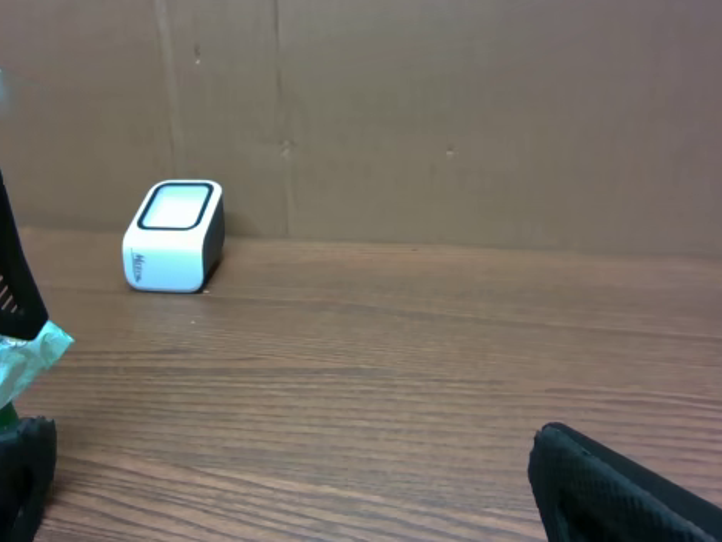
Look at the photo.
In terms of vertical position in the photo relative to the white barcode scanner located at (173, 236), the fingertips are further down.
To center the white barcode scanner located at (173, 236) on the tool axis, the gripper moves 127 mm to the left and 117 mm down.
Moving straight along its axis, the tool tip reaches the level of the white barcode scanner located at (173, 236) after 405 mm.
